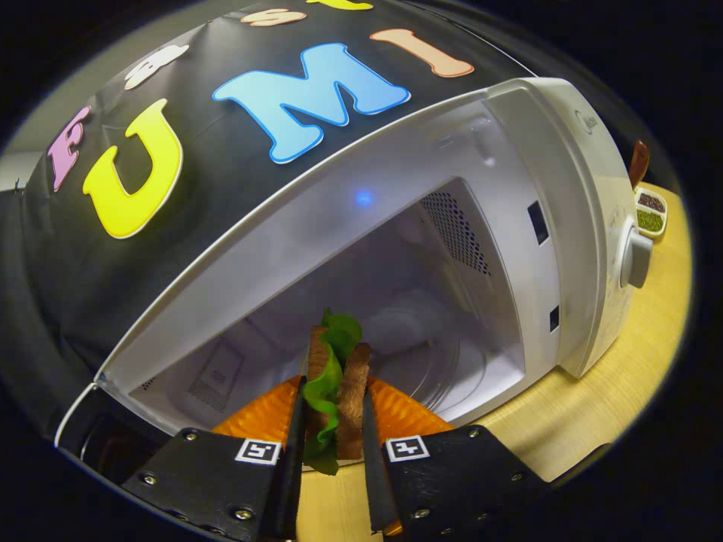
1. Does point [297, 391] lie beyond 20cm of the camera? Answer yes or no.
no
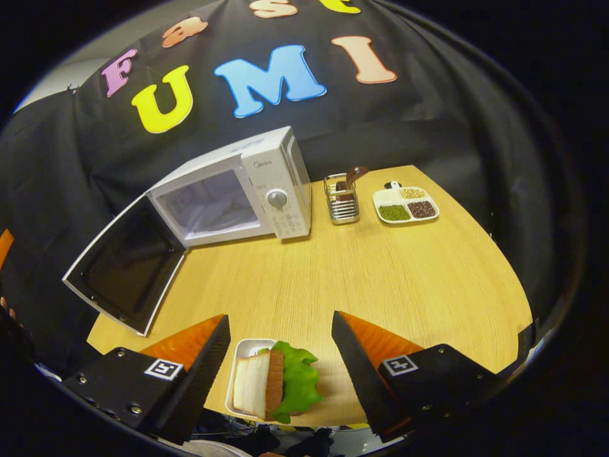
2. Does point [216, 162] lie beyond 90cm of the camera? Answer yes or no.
no
